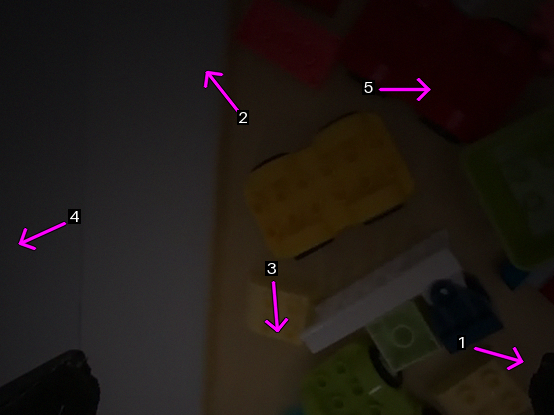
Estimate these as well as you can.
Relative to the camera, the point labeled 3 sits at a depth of 28.8 centimetres.
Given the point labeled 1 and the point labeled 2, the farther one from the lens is the point labeled 2.
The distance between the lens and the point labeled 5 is 23.3 centimetres.
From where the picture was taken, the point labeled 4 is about 39.9 centimetres away.
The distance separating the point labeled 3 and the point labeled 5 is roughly 16.9 centimetres.
